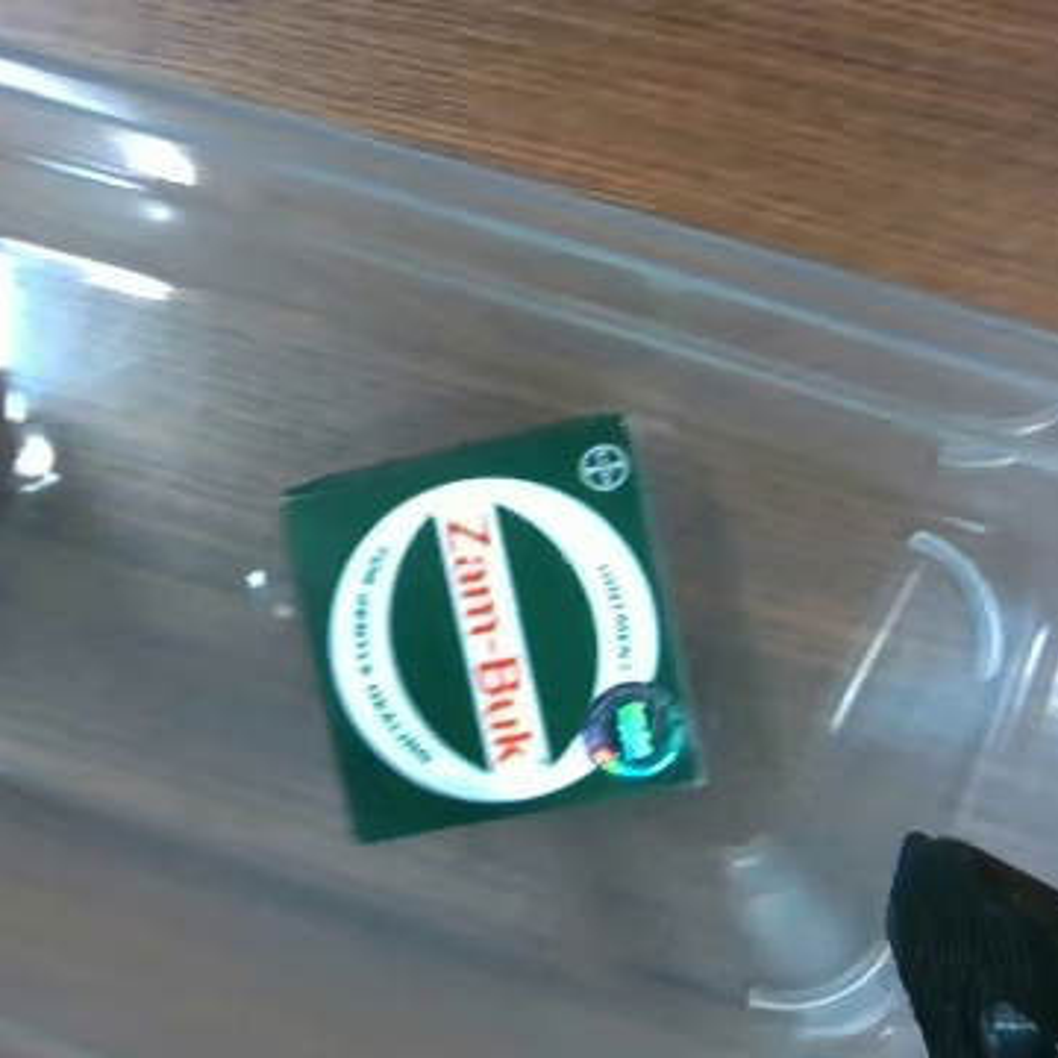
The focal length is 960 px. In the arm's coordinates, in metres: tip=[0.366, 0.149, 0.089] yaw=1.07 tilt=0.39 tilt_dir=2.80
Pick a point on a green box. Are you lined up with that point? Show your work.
Green box: pixel (498, 650)
Spot straight below the gripper: (486, 713)
Error right in the image ≈ 0.002 m
Error up in the image ≈ 0.011 m
Image right, in the arm's axes = (cos(yaw), sin(yaw)) = (cos(1.07), sin(1.07)) = (0.480, 0.877)
Image up, in the arm's axes = (-sin(yaw), cos(yaw)) = (-0.877, 0.480)
Move = error right × image right + error up × image up = 0.002 × (0.480, 0.877) + 0.011 × (-0.877, 0.480) = (-0.009, 0.007) m
New position = tip + move = (0.366, 0.149) + (-0.009, 0.007) = (0.357, 0.156) m
Length of the move = √((-0.009)² + 0.007²) = 0.011 m
Lined up (within 0.02 m)? 0.011 < 0.02, so yes
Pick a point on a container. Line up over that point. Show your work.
Container: pixel (1038, 571)
Spot straight below the gripper: (486, 713)
Error right in the image ≈ 0.106 m
Error up in the image ≈ 0.023 m
Image right, in the arm's axes = (cos(yaw), sin(yaw)) = (cos(1.07), sin(1.07)) = (0.480, 0.877)
Image up, in the arm's axes = (-sin(yaw), cos(yaw)) = (-0.877, 0.480)
Move = error right × image right + error up × image up = 0.106 × (0.480, 0.877) + 0.023 × (-0.877, 0.480) = (0.031, 0.104) m
New position = tip + move = (0.366, 0.149) + (0.031, 0.104) = (0.397, 0.253) m
Length of the move = √(0.031² + 0.104²) = 0.109 m
Already lined up (within 0.02 m)? 0.109 ≥ 0.02, so no
